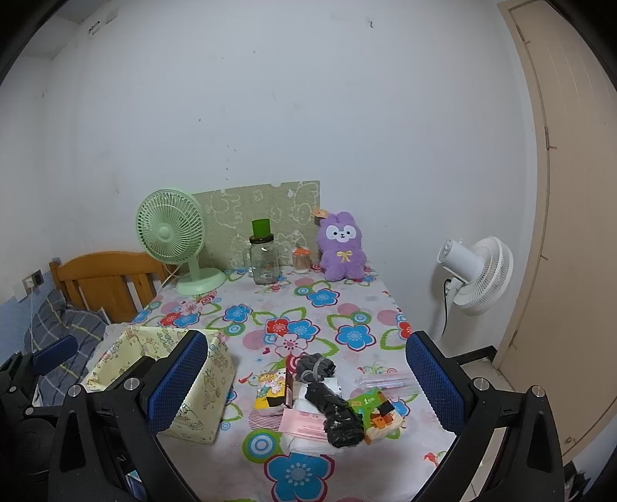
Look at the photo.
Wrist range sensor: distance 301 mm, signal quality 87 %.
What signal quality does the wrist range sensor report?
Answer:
The wrist range sensor reports a signal quality of 87 %.
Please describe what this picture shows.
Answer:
The picture shows a table with a floral cover in a white-walled room, holding a green fan, a patterned box, a glass jug, a purple plush toy and assorted small items, with a white fan near a door on the right.
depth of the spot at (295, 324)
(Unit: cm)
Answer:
51.3
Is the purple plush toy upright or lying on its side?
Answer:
The purple plush toy is upright.
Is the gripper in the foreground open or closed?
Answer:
The gripper is open.
